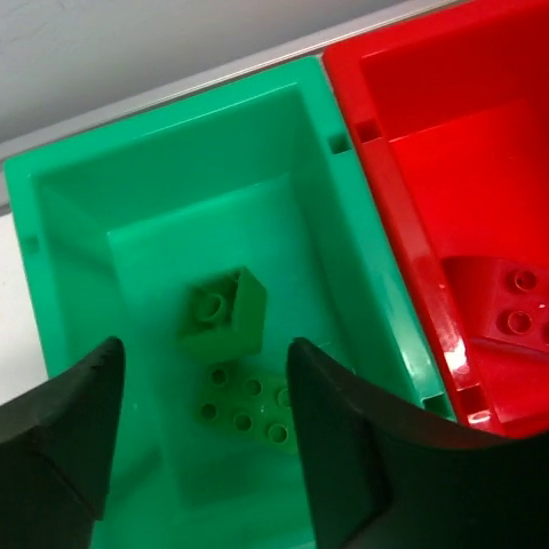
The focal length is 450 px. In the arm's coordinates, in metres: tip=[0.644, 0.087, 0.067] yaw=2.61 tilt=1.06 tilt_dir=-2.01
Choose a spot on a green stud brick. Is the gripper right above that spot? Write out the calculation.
Green stud brick: at (222, 326)
Spot straight below the gripper: (225, 355)
Error right in the picture ≈ 0.001 m
Error up in the picture ≈ 0.012 m
Picture right, in the arm's axes = (cos(yaw), sin(yaw)) = (cos(2.61), sin(2.61)) = (-0.862, 0.507)
Picture up, in the arm's axes = (-sin(yaw), cos(yaw)) = (-0.507, -0.862)
Move = error right × picture right + error up × picture up = 0.001 × (-0.862, 0.507) + 0.012 × (-0.507, -0.862) = (-0.007, -0.010) m
Target = tip + move = (0.644, 0.087) + (-0.007, -0.010) = (0.637, 0.077) m
Length of the move = √((-0.007)² + (-0.010)²) = 0.012 m
Lined up (within 0.02 m)? 0.012 < 0.02, so yes
